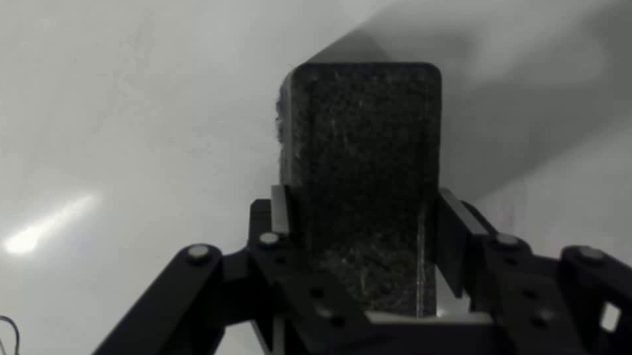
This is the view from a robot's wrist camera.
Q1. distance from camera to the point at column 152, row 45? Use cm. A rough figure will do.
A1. About 16 centimeters.

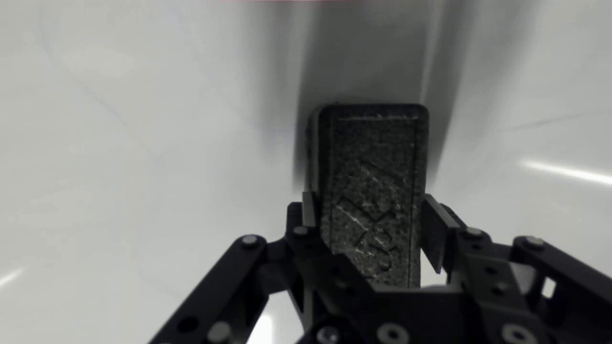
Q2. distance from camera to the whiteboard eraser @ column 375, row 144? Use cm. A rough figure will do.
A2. About 15 centimeters.

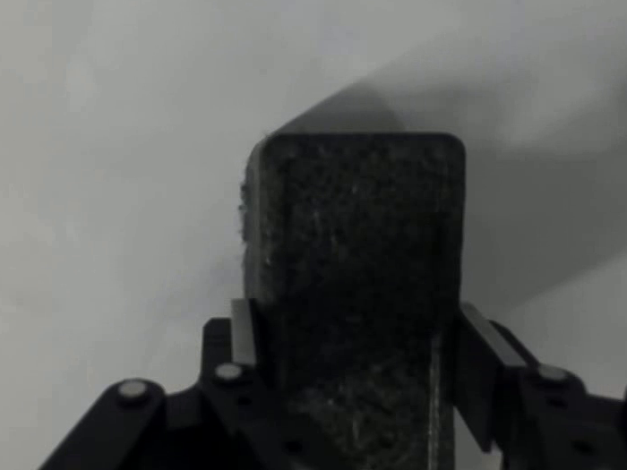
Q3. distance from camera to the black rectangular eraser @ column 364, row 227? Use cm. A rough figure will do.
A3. About 15 centimeters.

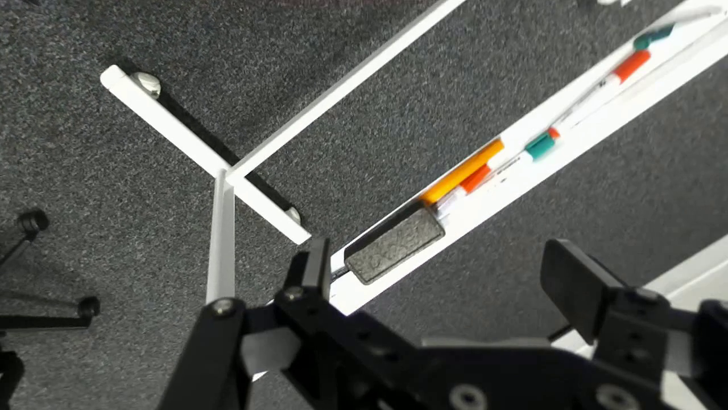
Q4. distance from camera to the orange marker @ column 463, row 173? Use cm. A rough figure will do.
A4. About 48 centimeters.

